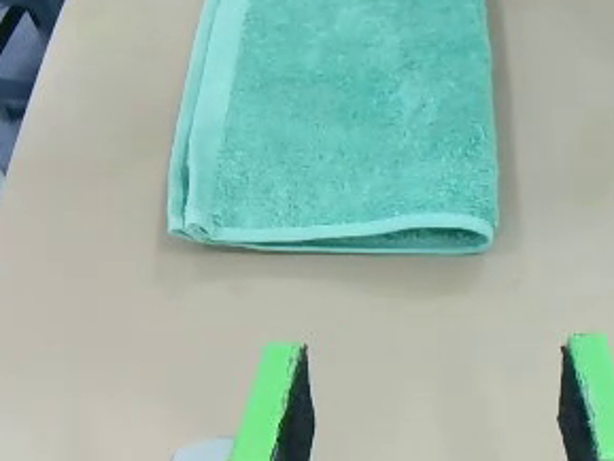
Q1. By what amount is pixel (x=28, y=164) deeper than pixel (x=379, y=406)? Give it in metres.
A1. 0.090

Q2. By what amount is pixel (x=415, y=185) deeper than pixel (x=519, y=447)? Give it in metres.
A2. 0.054

Q3. how far apart the towel at (x=343, y=56) and pixel (x=379, y=406)
Give it in metres.
A3. 0.206

